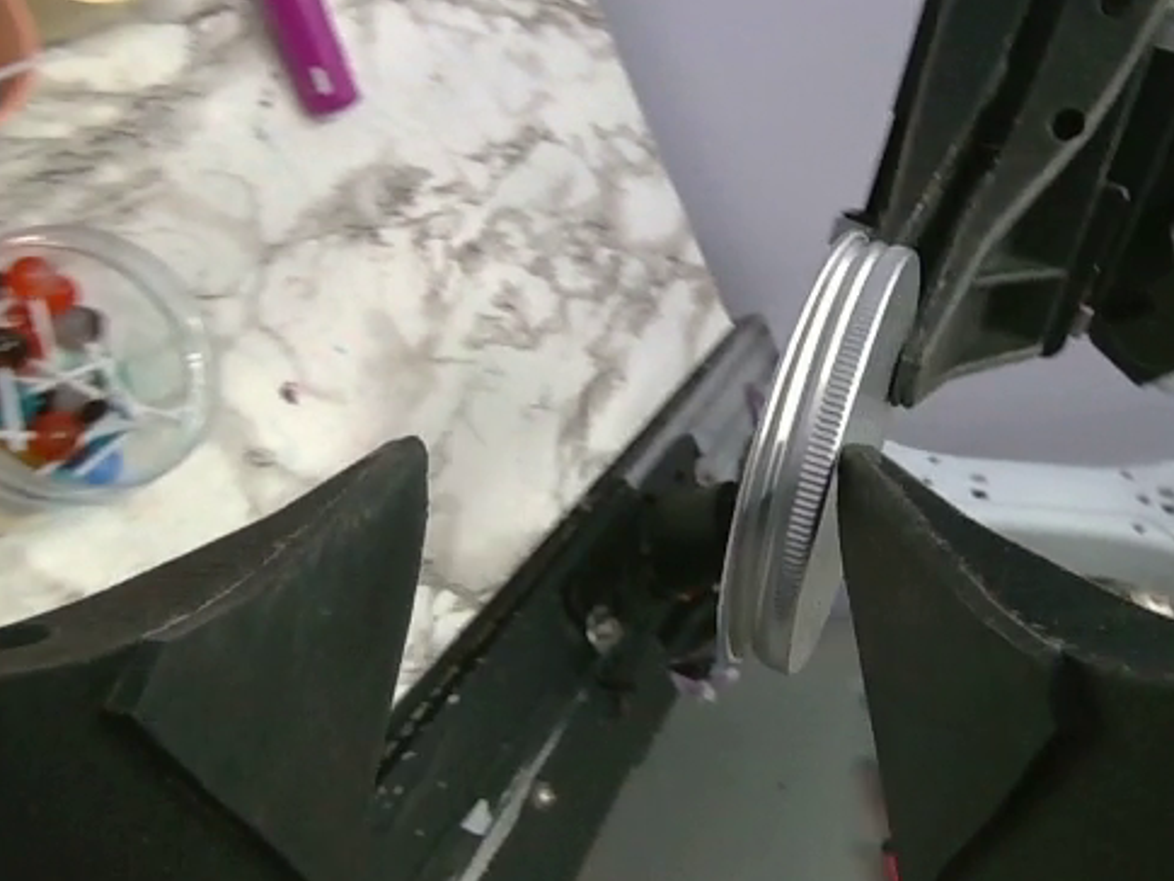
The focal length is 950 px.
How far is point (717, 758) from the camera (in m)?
0.615
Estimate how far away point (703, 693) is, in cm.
61.2
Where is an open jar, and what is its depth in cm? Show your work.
Position in the image: (39, 371)
Edges: (21, 234), (88, 499)
Apparent size = √((88 - 21)² + (499 - 234)²) = 273 px
True size ≈ 8.8 cm
Depth = focal length × true size / apparent size = 950 × 8.8 / 273 = 30.6 cm
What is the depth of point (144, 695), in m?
0.070
